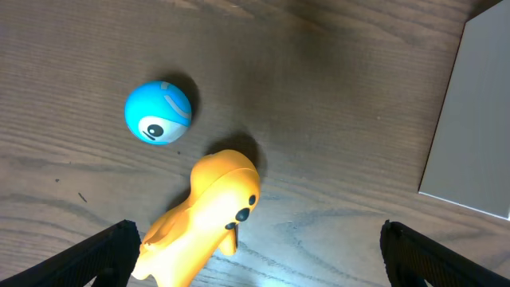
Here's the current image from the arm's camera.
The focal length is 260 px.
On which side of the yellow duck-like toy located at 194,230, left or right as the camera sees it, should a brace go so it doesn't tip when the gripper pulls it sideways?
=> right
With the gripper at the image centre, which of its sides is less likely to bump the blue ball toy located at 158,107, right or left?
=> right
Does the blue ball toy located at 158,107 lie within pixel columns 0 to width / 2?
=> yes
